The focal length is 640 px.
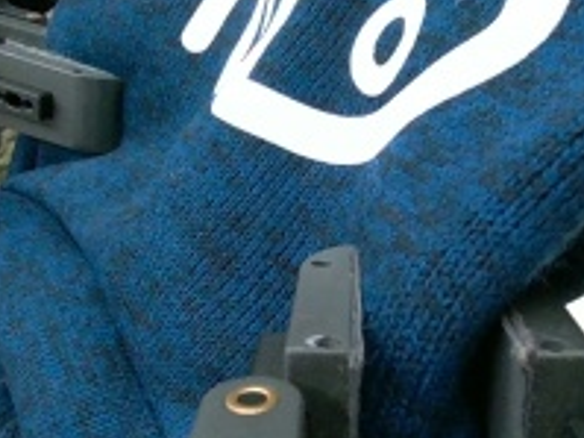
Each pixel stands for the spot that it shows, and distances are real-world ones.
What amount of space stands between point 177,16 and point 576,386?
0.144 meters

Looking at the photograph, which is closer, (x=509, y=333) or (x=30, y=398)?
(x=509, y=333)

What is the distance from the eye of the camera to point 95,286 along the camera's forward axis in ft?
0.506

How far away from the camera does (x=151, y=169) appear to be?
0.176 m

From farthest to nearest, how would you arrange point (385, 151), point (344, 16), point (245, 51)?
point (245, 51)
point (344, 16)
point (385, 151)

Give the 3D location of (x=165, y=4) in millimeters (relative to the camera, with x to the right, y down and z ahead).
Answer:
(-33, -57, 177)

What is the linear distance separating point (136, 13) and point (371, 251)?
125mm

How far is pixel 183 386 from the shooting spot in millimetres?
113

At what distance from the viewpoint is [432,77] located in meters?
0.093

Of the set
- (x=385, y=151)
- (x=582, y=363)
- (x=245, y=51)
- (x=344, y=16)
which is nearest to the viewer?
(x=582, y=363)

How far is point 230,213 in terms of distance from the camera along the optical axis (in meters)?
0.117

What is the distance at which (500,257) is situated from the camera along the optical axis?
0.073 m

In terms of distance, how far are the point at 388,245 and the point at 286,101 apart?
4.7 cm

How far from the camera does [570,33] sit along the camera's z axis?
0.081m

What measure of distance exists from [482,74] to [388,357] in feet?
0.133

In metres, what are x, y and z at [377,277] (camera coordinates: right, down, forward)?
(0.012, 0.008, 0.084)

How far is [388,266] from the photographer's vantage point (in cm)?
8.3

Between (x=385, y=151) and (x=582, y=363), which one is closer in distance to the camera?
(x=582, y=363)

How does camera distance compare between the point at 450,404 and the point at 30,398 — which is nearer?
the point at 450,404

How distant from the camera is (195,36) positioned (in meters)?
0.171

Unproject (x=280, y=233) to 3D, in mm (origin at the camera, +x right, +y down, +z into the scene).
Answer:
(-2, 3, 107)
